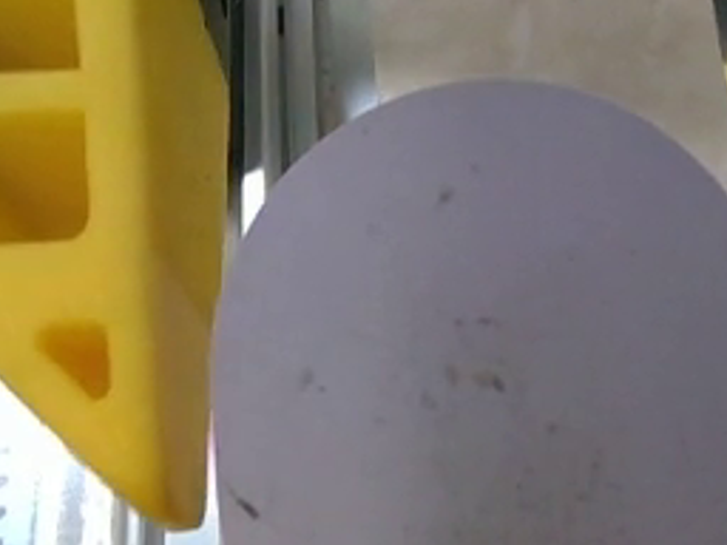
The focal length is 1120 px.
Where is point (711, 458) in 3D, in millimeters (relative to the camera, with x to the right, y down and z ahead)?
(23, 12, 72)

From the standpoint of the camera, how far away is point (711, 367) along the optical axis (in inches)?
2.85

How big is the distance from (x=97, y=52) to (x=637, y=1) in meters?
0.315

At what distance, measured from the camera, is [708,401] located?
72 mm

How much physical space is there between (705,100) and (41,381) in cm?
29.4

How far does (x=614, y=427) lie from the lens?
0.072 metres

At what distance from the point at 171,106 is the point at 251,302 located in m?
0.028

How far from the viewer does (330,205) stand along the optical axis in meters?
0.074

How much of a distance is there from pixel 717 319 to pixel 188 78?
0.178 ft

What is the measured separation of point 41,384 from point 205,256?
2.2 centimetres

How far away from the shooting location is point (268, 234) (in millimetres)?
75

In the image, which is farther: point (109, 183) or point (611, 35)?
point (611, 35)

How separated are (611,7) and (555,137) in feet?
1.049

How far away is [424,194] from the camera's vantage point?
0.073 m

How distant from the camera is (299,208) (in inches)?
2.95

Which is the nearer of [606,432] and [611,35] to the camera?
[606,432]

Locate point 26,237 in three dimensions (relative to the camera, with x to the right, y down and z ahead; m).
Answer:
(-0.028, -0.003, 0.097)

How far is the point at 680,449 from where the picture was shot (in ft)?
0.235

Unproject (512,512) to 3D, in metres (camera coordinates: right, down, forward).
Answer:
(0.010, 0.015, 0.071)

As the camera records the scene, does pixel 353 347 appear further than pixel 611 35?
No

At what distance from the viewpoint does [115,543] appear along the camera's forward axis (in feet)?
1.212
